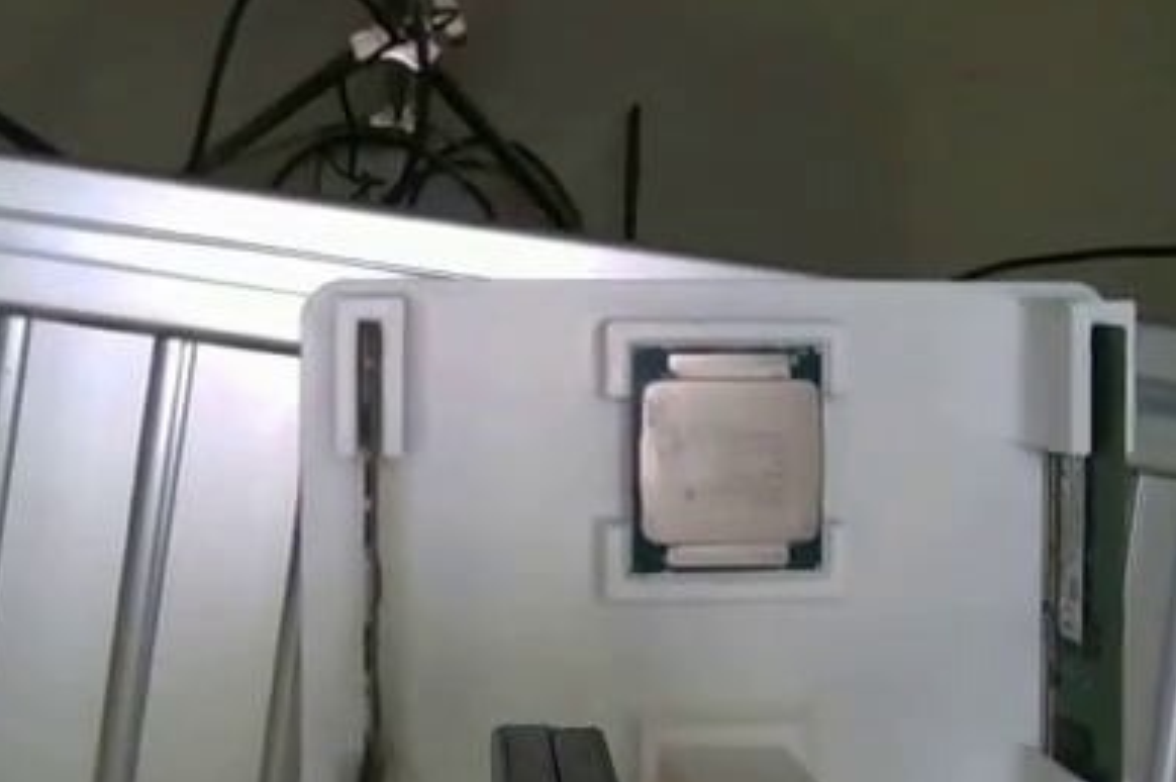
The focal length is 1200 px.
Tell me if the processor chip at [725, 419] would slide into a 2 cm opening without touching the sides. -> no
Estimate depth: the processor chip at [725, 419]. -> It's 27 cm away.
